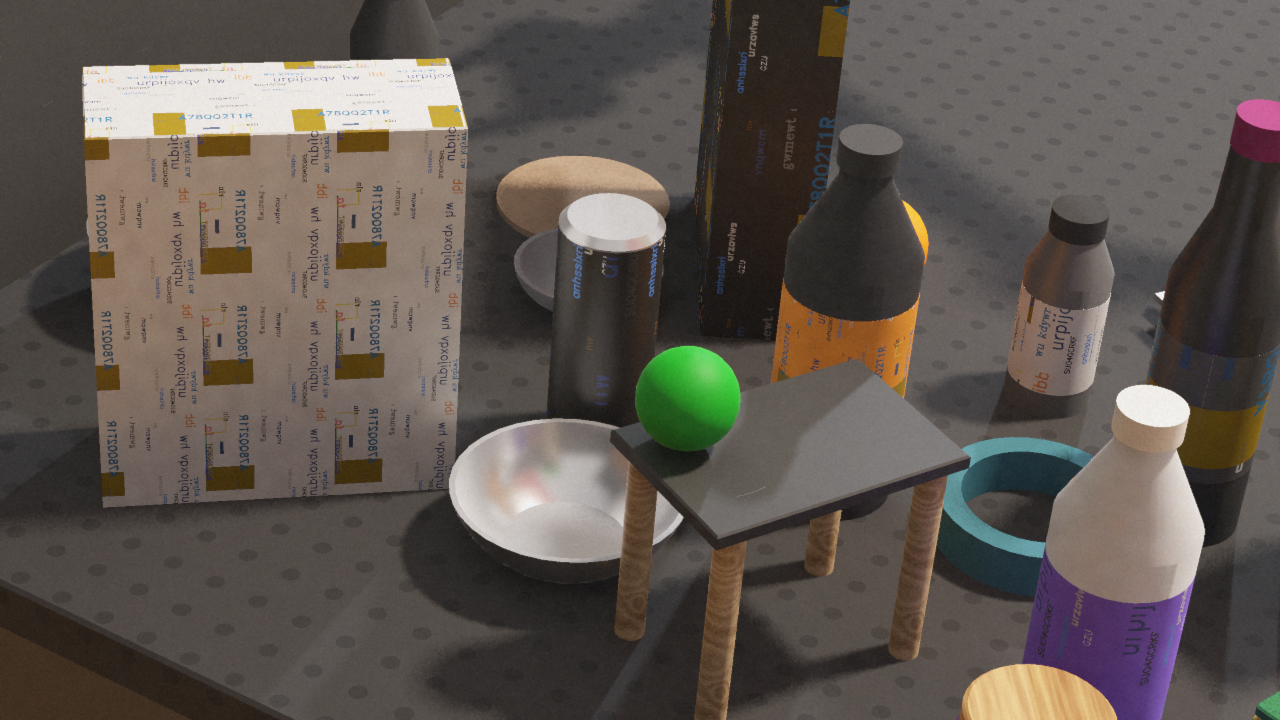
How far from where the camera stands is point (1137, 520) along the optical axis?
1.09m

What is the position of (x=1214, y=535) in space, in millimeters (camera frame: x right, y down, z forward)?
(289, 88, 1335)

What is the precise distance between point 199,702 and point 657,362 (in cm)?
26.5

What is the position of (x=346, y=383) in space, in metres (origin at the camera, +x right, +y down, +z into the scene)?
(-0.142, 0.011, 1.285)

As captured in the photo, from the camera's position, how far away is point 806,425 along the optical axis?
3.934 ft

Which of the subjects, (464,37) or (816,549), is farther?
(464,37)

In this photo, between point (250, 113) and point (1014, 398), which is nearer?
point (250, 113)

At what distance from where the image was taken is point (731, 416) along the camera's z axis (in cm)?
115.8

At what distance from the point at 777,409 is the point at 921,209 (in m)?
0.42

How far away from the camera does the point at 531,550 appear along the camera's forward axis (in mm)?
1289

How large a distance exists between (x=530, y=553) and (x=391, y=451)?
114 millimetres

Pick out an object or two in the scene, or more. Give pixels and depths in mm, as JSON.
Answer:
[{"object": "bowl", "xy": [550, 499], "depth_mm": 1323}, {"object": "can", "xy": [604, 307], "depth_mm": 1302}]

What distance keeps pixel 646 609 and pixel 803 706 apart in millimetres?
87

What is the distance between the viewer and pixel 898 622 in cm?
123.6

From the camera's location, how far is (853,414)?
120.9 centimetres

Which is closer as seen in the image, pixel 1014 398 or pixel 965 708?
pixel 965 708

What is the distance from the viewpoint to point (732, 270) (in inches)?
56.76

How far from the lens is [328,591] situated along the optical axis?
125.9cm
